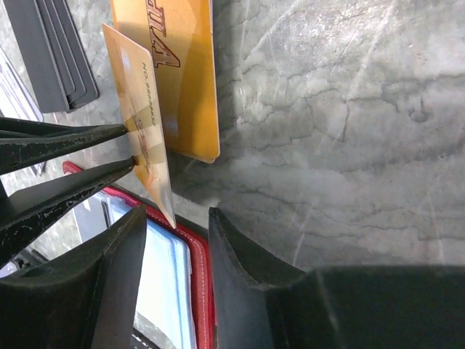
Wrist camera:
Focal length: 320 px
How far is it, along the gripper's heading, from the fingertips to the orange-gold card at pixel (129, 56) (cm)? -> 3.3 cm
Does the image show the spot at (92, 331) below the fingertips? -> Yes
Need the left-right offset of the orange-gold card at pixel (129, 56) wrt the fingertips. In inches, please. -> Left 0.7 in
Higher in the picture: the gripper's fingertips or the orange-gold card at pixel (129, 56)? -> The orange-gold card at pixel (129, 56)
